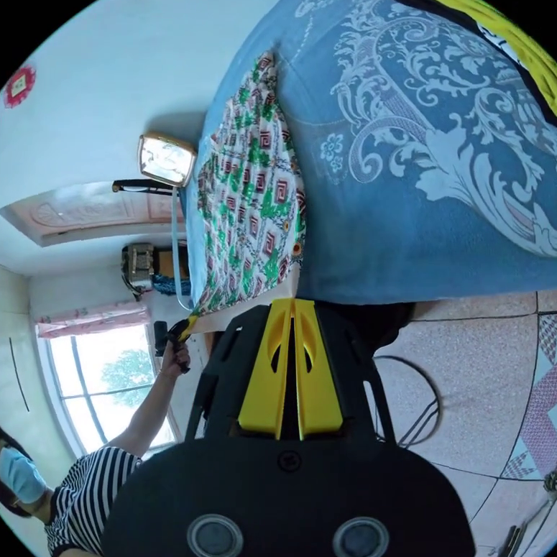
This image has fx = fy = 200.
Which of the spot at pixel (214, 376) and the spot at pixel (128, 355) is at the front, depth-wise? the spot at pixel (214, 376)
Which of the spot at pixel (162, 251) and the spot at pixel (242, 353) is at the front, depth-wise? the spot at pixel (242, 353)
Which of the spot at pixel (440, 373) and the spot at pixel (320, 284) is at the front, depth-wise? the spot at pixel (320, 284)
